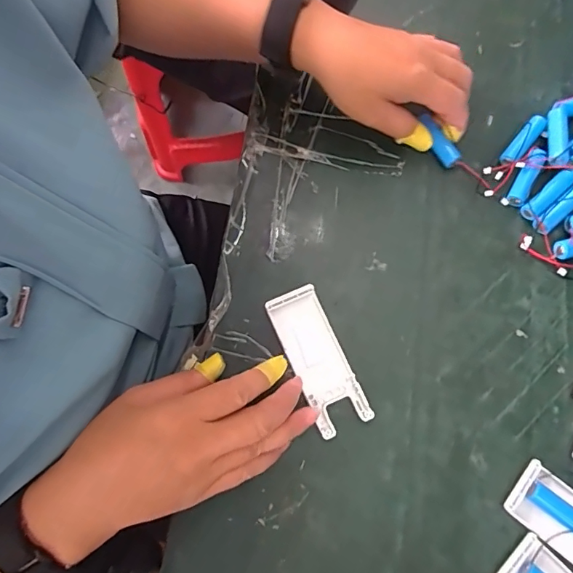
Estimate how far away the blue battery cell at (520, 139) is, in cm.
38.0
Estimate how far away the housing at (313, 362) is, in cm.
33.8
